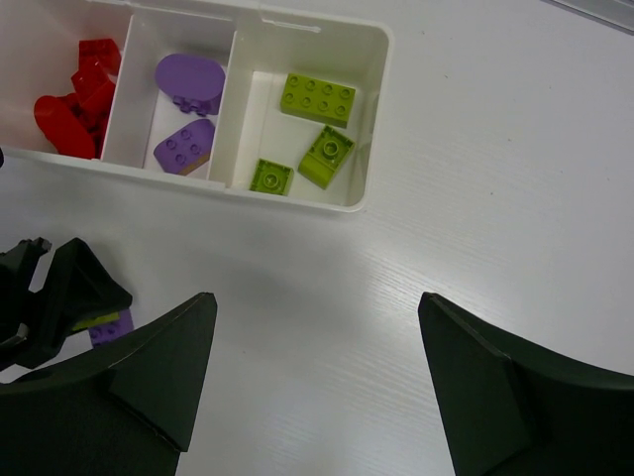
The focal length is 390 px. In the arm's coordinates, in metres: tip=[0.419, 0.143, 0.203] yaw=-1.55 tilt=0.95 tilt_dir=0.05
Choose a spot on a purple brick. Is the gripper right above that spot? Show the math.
Purple brick: pixel (192, 79)
Where the gripper would land: (329, 288)
Error right in the image ≈ -0.117 m
Error up in the image ≈ 0.182 m
Image right, in the arm's axes = (cos(yaw), sin(yaw)) = (cos(-1.55), sin(-1.55)) = (0.021, -1.000)
Image up, in the arm's axes = (-sin(yaw), cos(yaw)) = (1.000, 0.021)
Move = error right · image right + error up · image up = -0.117 · (0.021, -1.000) + 0.182 · (1.000, 0.021) = (0.180, 0.121) m
Goal = tip + move = (0.419, 0.143) + (0.180, 0.121) = (0.599, 0.264) m
Length of the move = √(0.180² + 0.121²) = 0.217 m
Lined up (within 0.02 m)? 0.217 ≥ 0.02, so no
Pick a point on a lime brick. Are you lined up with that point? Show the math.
Lime brick: pixel (309, 98)
Where the gripper would land: (329, 288)
Error right in the image ≈ -0.015 m
Error up in the image ≈ 0.170 m
Image right, in the arm's axes = (cos(yaw), sin(yaw)) = (cos(-1.55), sin(-1.55)) = (0.021, -1.000)
Image up, in the arm's axes = (-sin(yaw), cos(yaw)) = (1.000, 0.021)
Move = error right · image right + error up · image up = -0.015 · (0.021, -1.000) + 0.170 · (1.000, 0.021) = (0.170, 0.019) m
Goal = tip + move = (0.419, 0.143) + (0.170, 0.019) = (0.589, 0.162) m
Length of the move = √(0.170² + 0.019²) = 0.171 m
Lined up (within 0.02 m)? 0.171 ≥ 0.02, so no
